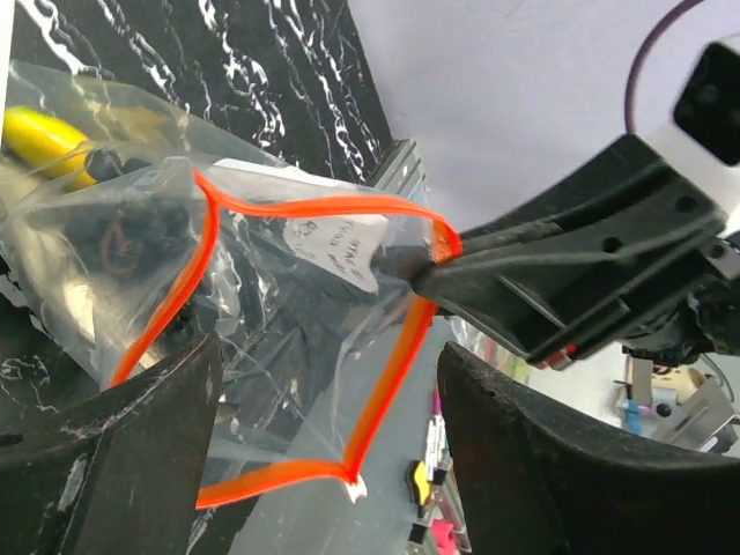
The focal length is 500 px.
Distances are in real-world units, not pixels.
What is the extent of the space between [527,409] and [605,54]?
0.637 m

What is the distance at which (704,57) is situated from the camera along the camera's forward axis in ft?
0.720

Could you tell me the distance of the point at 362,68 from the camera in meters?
0.664

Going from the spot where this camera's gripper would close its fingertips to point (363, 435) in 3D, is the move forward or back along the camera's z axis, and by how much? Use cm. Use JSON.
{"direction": "forward", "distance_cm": 8.2}

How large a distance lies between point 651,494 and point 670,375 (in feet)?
3.278

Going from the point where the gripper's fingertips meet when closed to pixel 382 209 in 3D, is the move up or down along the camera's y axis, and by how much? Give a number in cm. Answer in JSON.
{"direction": "up", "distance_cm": 4.6}

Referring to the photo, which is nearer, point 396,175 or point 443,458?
point 396,175

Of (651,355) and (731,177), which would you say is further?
(651,355)

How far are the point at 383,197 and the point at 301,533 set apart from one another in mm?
498

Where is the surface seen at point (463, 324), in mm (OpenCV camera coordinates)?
(174, 89, 959)

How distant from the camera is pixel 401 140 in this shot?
77.7 centimetres

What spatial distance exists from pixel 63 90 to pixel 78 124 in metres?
0.023

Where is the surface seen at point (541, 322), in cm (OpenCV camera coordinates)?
(7.9, 2.1, 23.7)

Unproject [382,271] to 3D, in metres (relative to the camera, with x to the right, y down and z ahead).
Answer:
(0.005, -0.003, 0.206)

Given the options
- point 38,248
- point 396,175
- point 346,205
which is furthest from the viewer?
point 396,175

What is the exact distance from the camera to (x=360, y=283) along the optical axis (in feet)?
0.707

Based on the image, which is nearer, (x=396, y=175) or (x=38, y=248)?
(x=38, y=248)

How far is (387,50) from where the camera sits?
68.6cm

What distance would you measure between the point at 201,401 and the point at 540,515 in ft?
0.272

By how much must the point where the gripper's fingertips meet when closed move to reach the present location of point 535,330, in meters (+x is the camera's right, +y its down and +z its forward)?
(0.090, 0.004, 0.089)

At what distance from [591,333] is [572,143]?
0.526 meters

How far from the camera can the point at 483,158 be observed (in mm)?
754

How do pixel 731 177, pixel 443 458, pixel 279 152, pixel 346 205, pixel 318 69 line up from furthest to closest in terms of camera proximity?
pixel 443 458
pixel 318 69
pixel 279 152
pixel 731 177
pixel 346 205

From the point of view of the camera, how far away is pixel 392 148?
74.2 centimetres

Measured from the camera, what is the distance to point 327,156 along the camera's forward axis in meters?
0.595

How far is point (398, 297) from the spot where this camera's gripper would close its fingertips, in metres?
0.069

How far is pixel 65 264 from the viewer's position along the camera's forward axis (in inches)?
10.29
